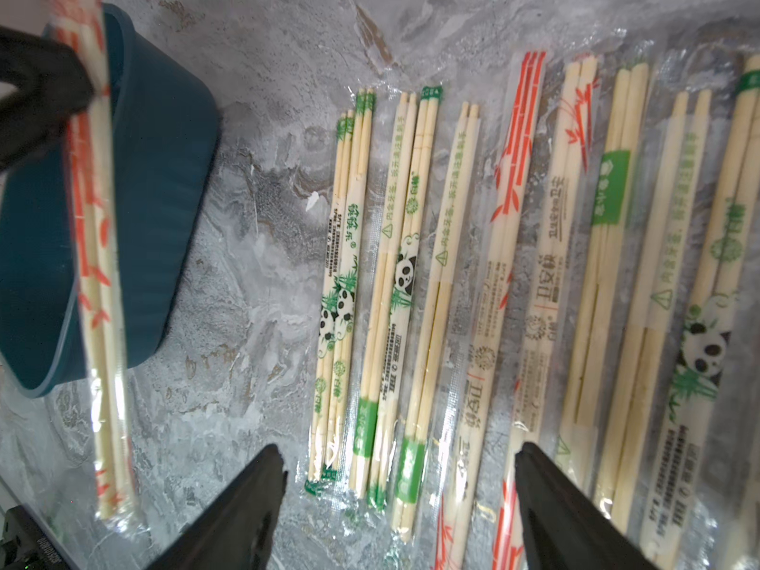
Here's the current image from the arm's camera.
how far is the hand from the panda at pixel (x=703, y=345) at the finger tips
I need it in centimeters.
About 10.8 cm.

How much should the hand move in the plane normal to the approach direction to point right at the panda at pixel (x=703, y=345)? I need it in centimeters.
Right by 10.3 cm, up by 2.0 cm.

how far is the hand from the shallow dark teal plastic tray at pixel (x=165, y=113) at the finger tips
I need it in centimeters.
About 24.3 cm.

